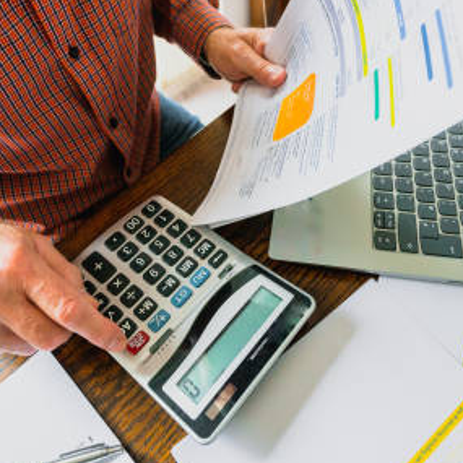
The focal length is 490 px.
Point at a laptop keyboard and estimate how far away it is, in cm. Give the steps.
Position in the image: (436, 200)
Edges: (429, 254), (447, 129)
Span in the image = sqrt((447 - 429)^2 + (254 - 129)^2) = 126 px
Real span: about 11.4 cm
Distance = focal length * real span / span in the image = 490 * 11.4 / 126 = 44.3 cm
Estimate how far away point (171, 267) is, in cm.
41.8
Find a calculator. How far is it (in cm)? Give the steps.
Position in the image: (189, 311)
Edges: (117, 223), (254, 385)
Span in the image = sqrt((254 - 117)^2 + (385 - 223)^2) = 212 px
Real span: about 16.8 cm
Distance = focal length * real span / span in the image = 490 * 16.8 / 212 = 38.8 cm
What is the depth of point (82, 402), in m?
0.38
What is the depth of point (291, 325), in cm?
38.1
